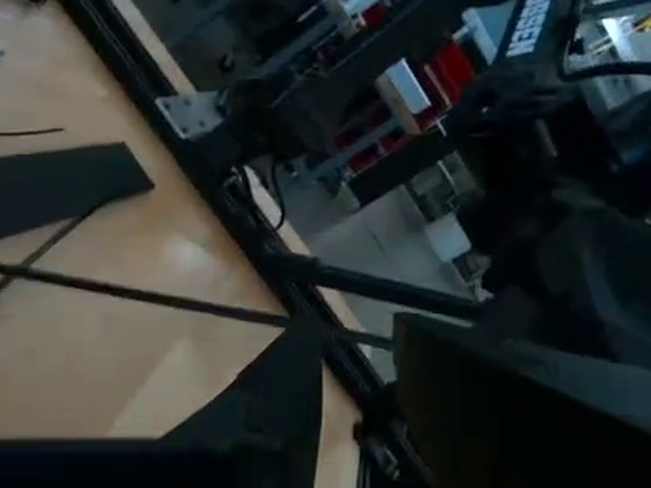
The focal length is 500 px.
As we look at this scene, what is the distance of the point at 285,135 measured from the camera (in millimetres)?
520

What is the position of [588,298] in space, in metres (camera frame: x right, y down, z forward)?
(0.090, 0.019, 0.172)

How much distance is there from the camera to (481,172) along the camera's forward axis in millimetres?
328

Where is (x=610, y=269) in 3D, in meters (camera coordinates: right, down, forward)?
(0.106, 0.009, 0.187)

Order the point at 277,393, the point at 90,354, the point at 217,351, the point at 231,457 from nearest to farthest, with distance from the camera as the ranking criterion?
the point at 231,457 < the point at 277,393 < the point at 90,354 < the point at 217,351

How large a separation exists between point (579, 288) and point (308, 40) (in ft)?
8.26

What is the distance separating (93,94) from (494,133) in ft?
1.18

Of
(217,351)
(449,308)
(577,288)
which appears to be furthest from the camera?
(449,308)

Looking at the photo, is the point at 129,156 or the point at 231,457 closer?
the point at 231,457

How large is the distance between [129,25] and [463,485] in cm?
61.9

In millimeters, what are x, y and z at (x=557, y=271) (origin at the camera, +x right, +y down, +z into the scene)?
(87, 10, 188)

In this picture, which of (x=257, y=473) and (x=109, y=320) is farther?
(x=109, y=320)

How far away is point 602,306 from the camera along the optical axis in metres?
0.17

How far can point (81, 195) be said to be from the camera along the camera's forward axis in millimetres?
369

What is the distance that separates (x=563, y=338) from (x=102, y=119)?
16.78 inches

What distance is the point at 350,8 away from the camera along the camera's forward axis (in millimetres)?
2388

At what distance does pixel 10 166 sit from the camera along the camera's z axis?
0.32m

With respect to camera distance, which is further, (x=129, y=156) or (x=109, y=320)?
(x=129, y=156)

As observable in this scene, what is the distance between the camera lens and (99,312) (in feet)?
1.09

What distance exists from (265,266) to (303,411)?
19.79 inches

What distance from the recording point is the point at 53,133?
386mm

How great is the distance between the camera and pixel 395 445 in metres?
0.61

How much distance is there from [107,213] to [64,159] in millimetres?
51
